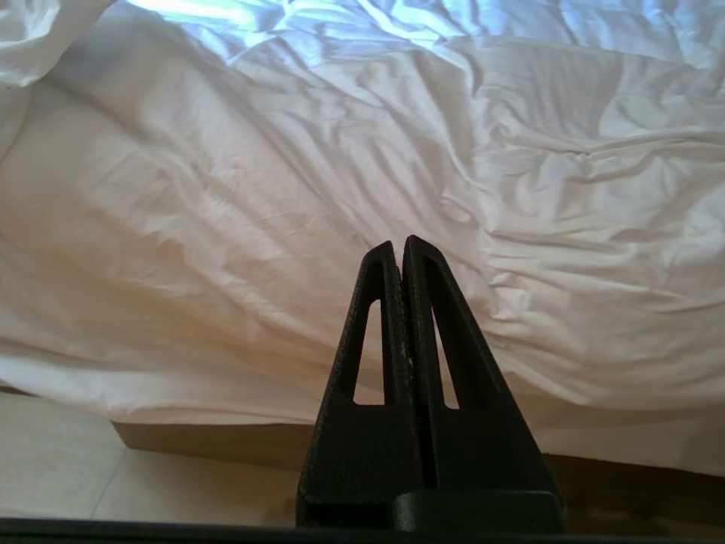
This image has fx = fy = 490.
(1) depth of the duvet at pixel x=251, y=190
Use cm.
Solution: 40.9 centimeters
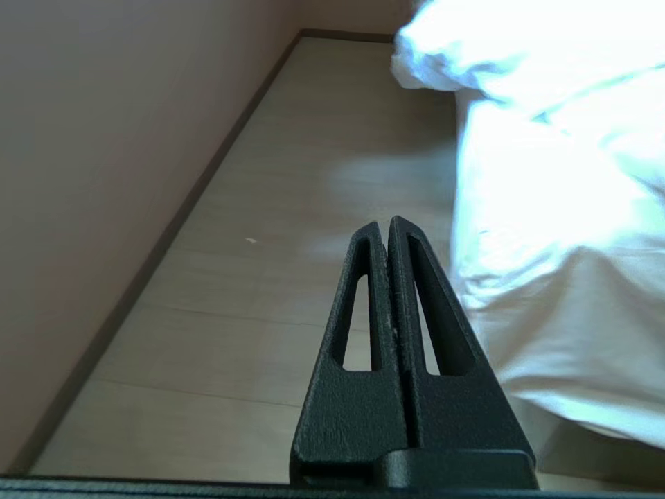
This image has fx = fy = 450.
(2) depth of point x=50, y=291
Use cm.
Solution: 81.9 centimeters
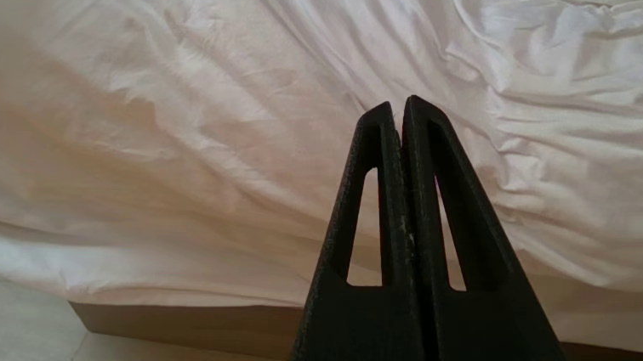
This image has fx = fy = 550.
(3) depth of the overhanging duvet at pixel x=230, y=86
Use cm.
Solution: 40.8 centimeters
